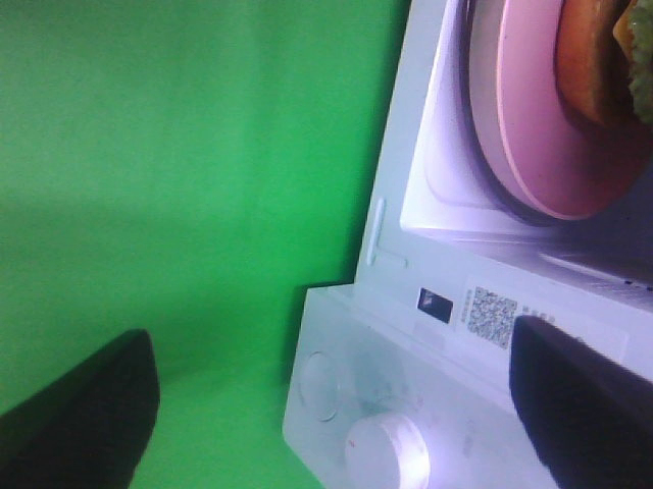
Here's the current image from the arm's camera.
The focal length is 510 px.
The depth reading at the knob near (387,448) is 8.5 inches.
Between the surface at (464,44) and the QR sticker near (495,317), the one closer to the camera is the QR sticker near (495,317).
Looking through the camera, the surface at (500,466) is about 7.2 inches away.
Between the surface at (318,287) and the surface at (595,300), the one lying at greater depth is the surface at (318,287).
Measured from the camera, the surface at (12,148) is 8.0 inches away.
